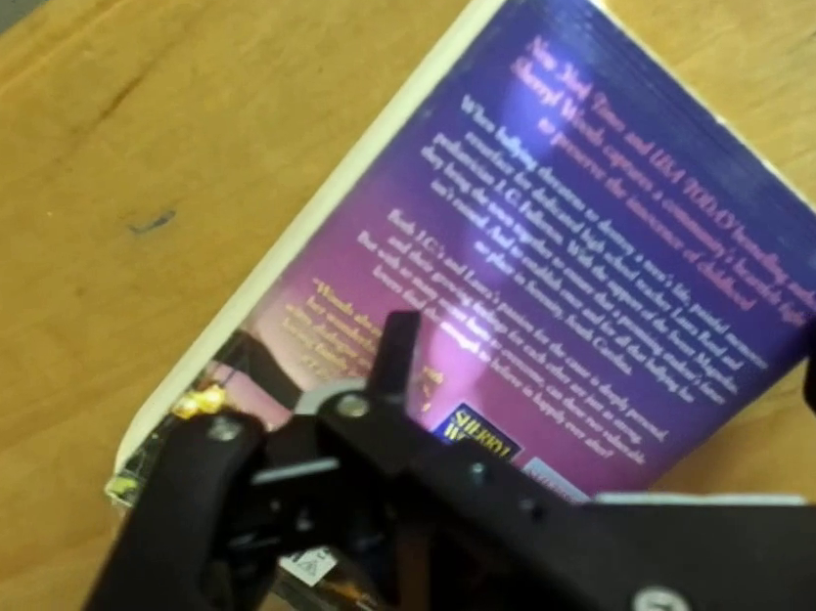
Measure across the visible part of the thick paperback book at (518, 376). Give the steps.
Physical span ≈ 10.7 cm
Edges: (305, 204), (650, 483)
Apparent span = √((650 - 305)² + (483 - 204)²) = 444 px
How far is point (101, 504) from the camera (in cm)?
23.2
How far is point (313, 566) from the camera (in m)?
0.190
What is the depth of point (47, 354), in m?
0.215
